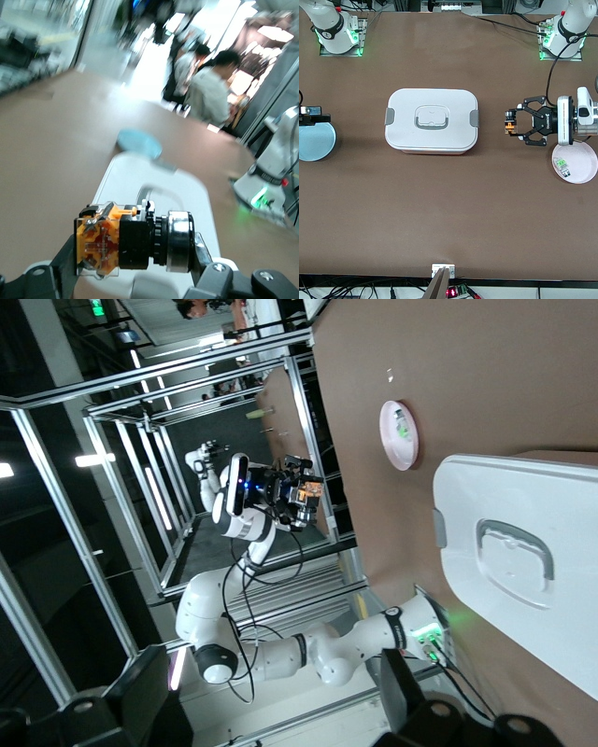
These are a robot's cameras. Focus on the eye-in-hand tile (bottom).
Along the approach axis, how far is the white container seen at (524, 551) ahead of the jaws?
Answer:
~9.4 inches
Tell me the horizontal and vertical moves to align the end effector with the white container seen at (524, 551).
Answer:
right by 10.4 inches / up by 0.1 inches
